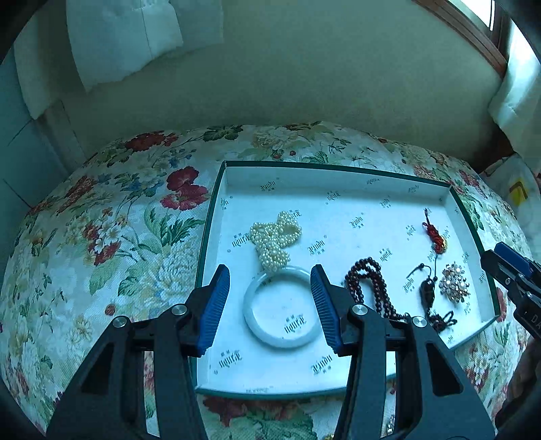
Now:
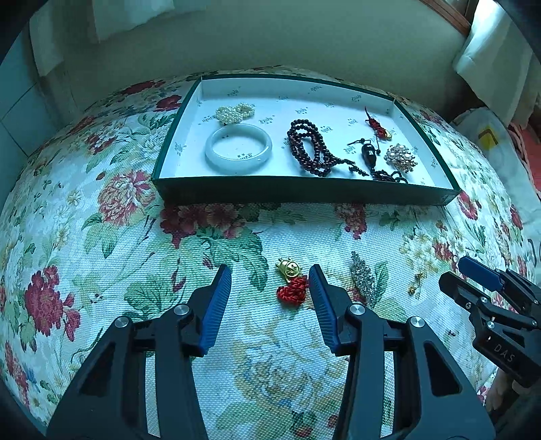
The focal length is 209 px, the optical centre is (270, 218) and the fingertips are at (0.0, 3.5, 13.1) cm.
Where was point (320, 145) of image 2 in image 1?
[381, 293]
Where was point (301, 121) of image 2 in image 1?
[364, 260]
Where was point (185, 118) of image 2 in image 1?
[212, 244]
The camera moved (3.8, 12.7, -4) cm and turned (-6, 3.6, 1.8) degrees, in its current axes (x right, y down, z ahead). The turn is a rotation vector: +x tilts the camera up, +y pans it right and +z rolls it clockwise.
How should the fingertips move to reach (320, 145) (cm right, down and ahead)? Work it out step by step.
Same point in image 1: (381, 293)
Lens distortion: too large to triangulate
Depth by eye ≈ 20.7 cm
Right of the camera ≈ 5.3 cm
Down from the camera ≈ -7.7 cm
From the fingertips = (right, down, depth) - fingertips = (5.3, -7.7, 20.7) - (0.0, 3.5, 13.1) = (5.3, -11.2, 7.6) cm
If I closed now, would that point be between the fingertips? no
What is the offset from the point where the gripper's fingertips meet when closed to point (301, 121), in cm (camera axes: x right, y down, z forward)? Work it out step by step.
Same point in image 1: (364, 260)
Lens distortion: too large to triangulate
Depth by eye ≈ 21.6 cm
Right of the camera ≈ 3.6 cm
Down from the camera ≈ -10.9 cm
From the fingertips = (right, down, depth) - fingertips = (3.6, -10.9, 21.6) - (0.0, 3.5, 13.1) = (3.6, -14.4, 8.5) cm
If I closed now, would that point be between the fingertips? no
